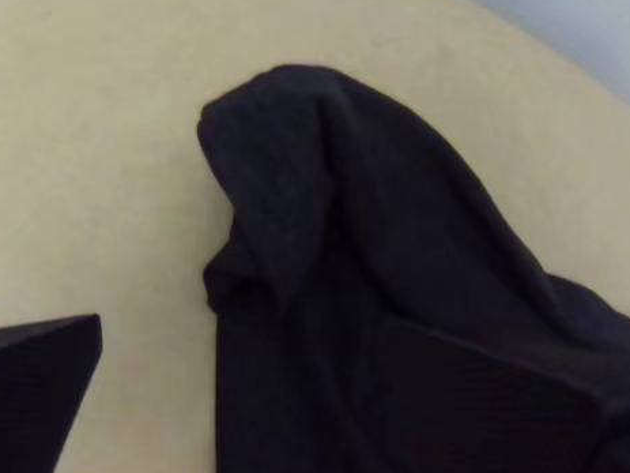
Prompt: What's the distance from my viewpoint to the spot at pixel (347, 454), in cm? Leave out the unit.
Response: 17.0

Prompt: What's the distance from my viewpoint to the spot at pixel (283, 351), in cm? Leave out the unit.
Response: 17.9

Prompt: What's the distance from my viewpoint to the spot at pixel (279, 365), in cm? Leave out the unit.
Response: 17.9

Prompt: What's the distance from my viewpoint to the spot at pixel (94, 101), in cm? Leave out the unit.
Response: 19.3

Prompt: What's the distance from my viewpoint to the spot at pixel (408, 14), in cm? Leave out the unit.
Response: 27.1

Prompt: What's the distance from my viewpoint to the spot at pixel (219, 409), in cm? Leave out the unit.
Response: 17.6

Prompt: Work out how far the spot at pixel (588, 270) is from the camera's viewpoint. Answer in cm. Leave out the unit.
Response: 26.5

